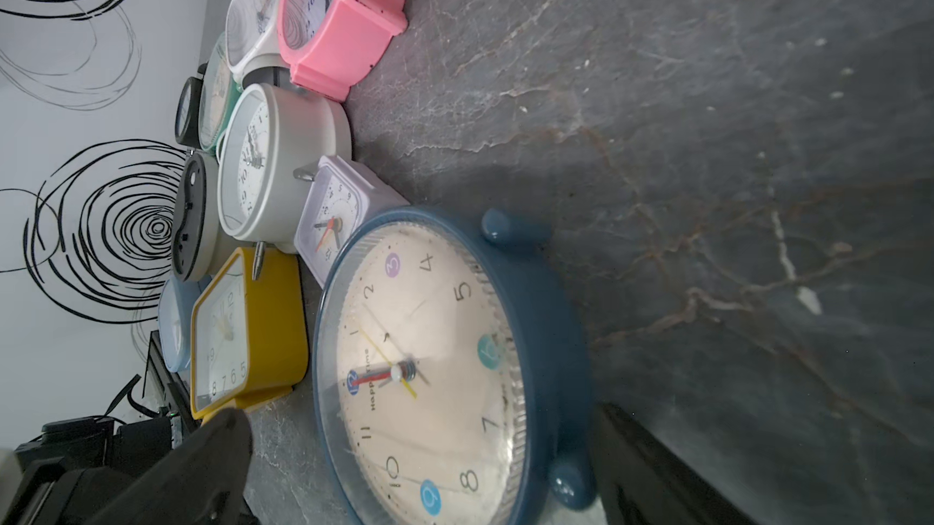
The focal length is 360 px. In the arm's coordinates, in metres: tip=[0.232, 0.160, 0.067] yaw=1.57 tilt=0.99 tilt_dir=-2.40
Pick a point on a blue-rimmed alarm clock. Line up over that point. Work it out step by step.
Blue-rimmed alarm clock: pixel (438, 377)
Going straight down, the gripper lands at: (490, 401)
Offset right in the picture ~ -0.023 m
Offset up in the picture ~ 0.004 m
Picture right, in the arm's axes = (cos(yaw), sin(yaw)) = (cos(1.57), sin(1.57)) = (0.001, 1.000)
Picture up, in the arm's axes = (-sin(yaw), cos(yaw)) = (-1.000, 0.001)
Move = offset right * picture right + offset up * picture up = -0.023 * (0.001, 1.000) + 0.004 * (-1.000, 0.001) = (-0.004, -0.023) m
New position = tip + move = (0.232, 0.160) + (-0.004, -0.023) = (0.228, 0.137) m
Length of the move = sqrt((-0.004)**2 + (-0.023)**2) = 0.023 m
Lined up to begin with (within 0.02 m)? 0.023 >= 0.02, so no
